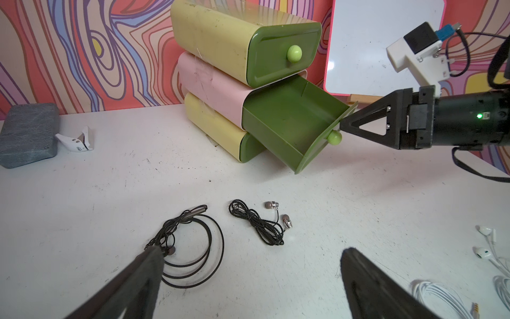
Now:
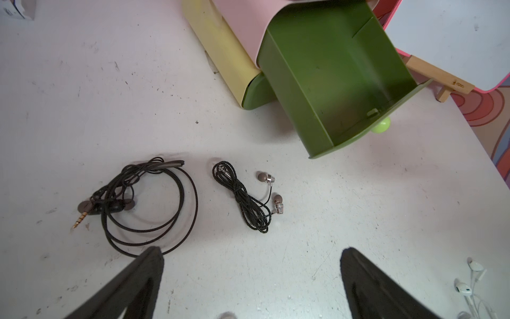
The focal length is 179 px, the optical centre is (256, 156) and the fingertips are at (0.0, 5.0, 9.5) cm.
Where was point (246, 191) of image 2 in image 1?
[259, 216]
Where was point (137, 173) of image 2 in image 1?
[174, 224]
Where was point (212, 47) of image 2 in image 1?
[211, 130]
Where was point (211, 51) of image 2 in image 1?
[211, 133]
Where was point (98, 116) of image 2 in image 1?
[140, 196]
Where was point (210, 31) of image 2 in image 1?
[208, 120]
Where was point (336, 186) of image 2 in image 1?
[330, 197]
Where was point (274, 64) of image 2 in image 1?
[253, 124]
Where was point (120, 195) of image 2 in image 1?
[164, 243]
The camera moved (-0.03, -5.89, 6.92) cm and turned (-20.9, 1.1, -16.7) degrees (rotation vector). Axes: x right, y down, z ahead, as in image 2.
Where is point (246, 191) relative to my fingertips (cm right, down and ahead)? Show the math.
In image 1: (259, 216)
Lens distortion: small
With the camera's turn undone = (259, 216) rotated by (20.9, -1.1, 16.7) degrees = (248, 147)
Disparity in y = 147 - 191 = -44 px
Pixels from centre = 147 - 156 = -9 px
Depth = (focal length * move down - pixels from centre * move ahead) / disparity = (179 * (-5.89) - (-9) * 6.92) / (-44) = (-1054.31 - (-62.28)) / (-44) = -992.03 / (-44) = 22.5 cm
Right of the camera ~ -1.2 cm
Down from the camera ~ 4.1 cm
Offset = (right, down, depth) - fingertips = (-1.2, 4.1, 22.5) - (0.0, 5.0, 9.5) = (-1.2, -0.9, 13.0) cm
If I closed now, would that point be between the fingertips? no
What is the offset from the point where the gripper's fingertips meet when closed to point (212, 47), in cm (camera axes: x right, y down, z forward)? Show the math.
In image 1: (211, 130)
Lens distortion: small, but non-square pixels can throw off triangulation
Estimated depth ~ 25.9 cm
Right of the camera ~ -6.3 cm
Down from the camera ~ -14.8 cm
Offset = (right, down, depth) - fingertips = (-6.3, -14.8, 25.9) - (0.0, 5.0, 9.5) = (-6.3, -19.8, 16.4) cm
If I closed now, would that point be between the fingertips? no
